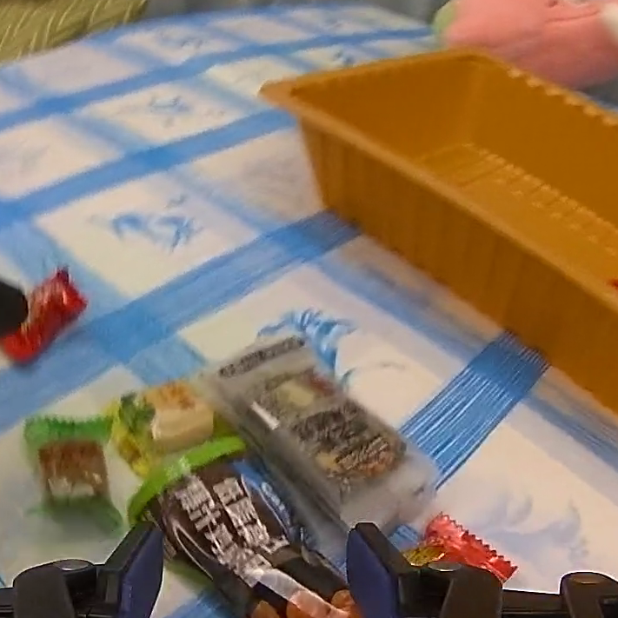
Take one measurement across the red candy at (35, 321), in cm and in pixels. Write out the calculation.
Physical size ~ 3.7 cm
Opposite edges: (4, 351), (74, 286)
Apparent size = sqrt((74 - 4)**2 + (351 - 286)**2) = 96 px
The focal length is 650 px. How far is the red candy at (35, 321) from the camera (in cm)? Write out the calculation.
Depth = focal length * physical size / apparent size = 650 * 3.7 / 96 = 25.1 cm
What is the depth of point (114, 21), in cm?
92.7
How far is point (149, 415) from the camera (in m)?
0.21
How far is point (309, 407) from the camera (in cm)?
21.2
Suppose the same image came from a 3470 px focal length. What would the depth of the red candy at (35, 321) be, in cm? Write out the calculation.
Depth = focal length * physical size / apparent size = 3470 * 3.7 / 96 = 133.7 cm
